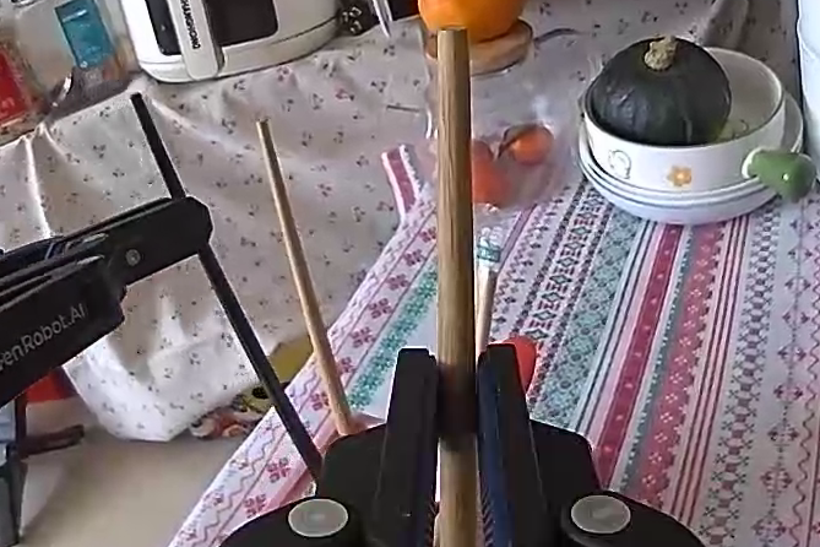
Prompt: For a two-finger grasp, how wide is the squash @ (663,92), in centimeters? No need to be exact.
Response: 10 cm

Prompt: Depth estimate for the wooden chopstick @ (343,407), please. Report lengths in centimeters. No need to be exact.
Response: 31 cm

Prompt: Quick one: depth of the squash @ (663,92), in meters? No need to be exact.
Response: 0.50 m

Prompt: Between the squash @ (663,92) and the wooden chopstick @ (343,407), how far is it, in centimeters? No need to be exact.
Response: 31 cm

